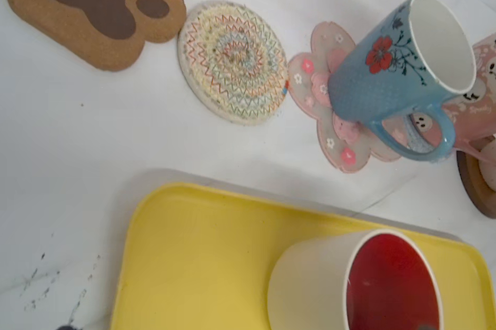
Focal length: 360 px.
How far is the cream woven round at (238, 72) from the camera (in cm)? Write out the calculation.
Physical size ≈ 10.7 cm
Edges: (200, 3), (266, 121)
Size in the image = √((266 - 200)² + (121 - 3)²) = 135 px
Depth = focal length × physical size / size in the image = 360 × 10.7 / 135 = 28.5 cm
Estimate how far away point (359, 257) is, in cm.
25.5
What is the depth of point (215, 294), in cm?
23.6
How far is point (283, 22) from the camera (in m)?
0.349
